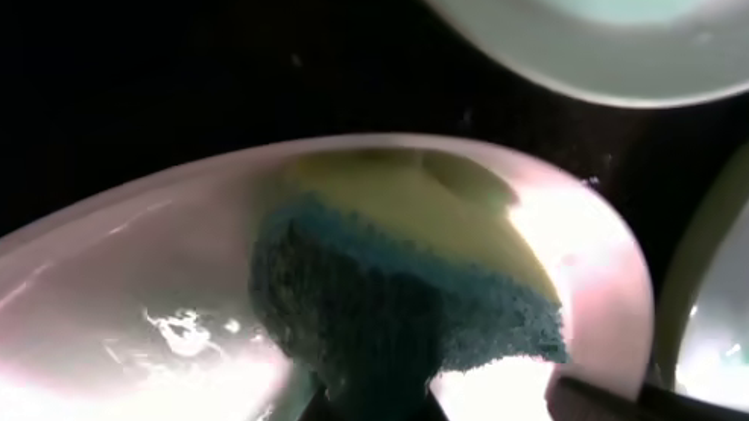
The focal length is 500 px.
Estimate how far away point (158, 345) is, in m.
0.104
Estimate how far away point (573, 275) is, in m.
0.133
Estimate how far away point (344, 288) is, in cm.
8.6
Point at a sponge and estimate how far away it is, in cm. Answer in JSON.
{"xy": [401, 284], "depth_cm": 8.5}
